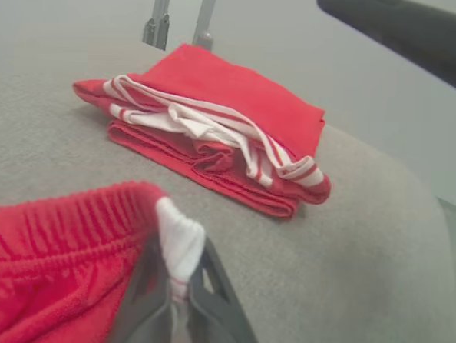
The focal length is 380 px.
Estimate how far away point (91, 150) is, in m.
0.253
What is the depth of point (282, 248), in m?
0.236
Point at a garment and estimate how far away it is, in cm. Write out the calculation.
Position in the image: (204, 115)
Endpoints: (121, 75), (327, 177)
Size in the image = sqrt((327 - 121)^2 + (177 - 75)^2) = 230 px
Actual size ≈ 15.1 cm
Depth = focal length * actual size / size in the image = 380 * 15.1 / 230 = 24.9 cm
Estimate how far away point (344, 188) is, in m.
0.313
